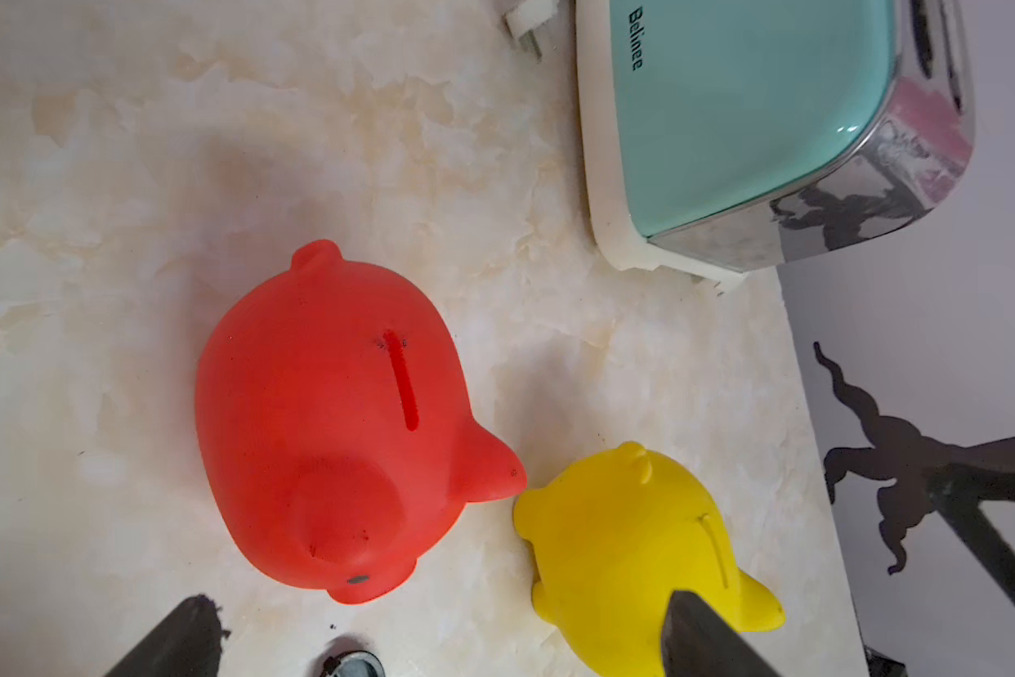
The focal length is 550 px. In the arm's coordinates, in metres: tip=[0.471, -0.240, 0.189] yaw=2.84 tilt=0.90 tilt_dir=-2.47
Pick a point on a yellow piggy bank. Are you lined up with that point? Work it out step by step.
Yellow piggy bank: pixel (628, 536)
Where the gripper would land, going straight down: (252, 551)
Offset right in the picture ≈ 0.183 m
Offset up in the picture ≈ -0.008 m, ignoring height (the point only appears above the landing spot because of the viewpoint)
Picture right, in the arm's axes = (cos(yaw), sin(yaw)) = (cos(2.84), sin(2.84)) = (-0.955, 0.297)
Picture up, in the arm's axes = (-sin(yaw), cos(yaw)) = (-0.297, -0.955)
Move = offset right × picture right + offset up × picture up = 0.183 × (-0.955, 0.297) + (-0.008) × (-0.297, -0.955) = (-0.172, 0.062) m
Goal = tip + move = (0.471, -0.240) + (-0.172, 0.062) = (0.299, -0.178) m
Length of the move = √((-0.172)² + 0.062²) = 0.183 m
Lined up (within 0.02 m)? 0.183 ≥ 0.02, so no
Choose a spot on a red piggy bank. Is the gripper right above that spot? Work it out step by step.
Red piggy bank: pixel (350, 455)
Where the gripper would land, going straight down: (252, 551)
Offset right in the picture ≈ 0.017 m
Offset up in the picture ≈ 0.028 m
Picture right, in the arm's axes = (cos(yaw), sin(yaw)) = (cos(2.84), sin(2.84)) = (-0.955, 0.297)
Picture up, in the arm's axes = (-sin(yaw), cos(yaw)) = (-0.297, -0.955)
Move = offset right × picture right + offset up × picture up = 0.017 × (-0.955, 0.297) + 0.028 × (-0.297, -0.955) = (-0.025, -0.022) m
Goal = tip + move = (0.471, -0.240) + (-0.025, -0.022) = (0.446, -0.262) m
Length of the move = √((-0.025)² + (-0.022)²) = 0.033 m
Lined up (within 0.02 m)? 0.033 ≥ 0.02, so no
